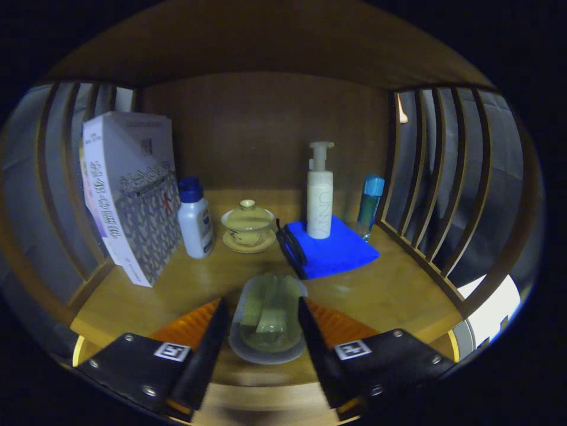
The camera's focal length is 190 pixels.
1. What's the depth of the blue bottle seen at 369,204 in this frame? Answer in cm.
That's 30.6cm.
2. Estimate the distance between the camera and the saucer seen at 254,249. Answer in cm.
Approximately 28.3cm.
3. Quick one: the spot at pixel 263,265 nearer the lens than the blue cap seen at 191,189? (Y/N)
N.
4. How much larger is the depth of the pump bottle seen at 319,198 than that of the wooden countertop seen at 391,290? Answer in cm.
I'd say 7.8cm.
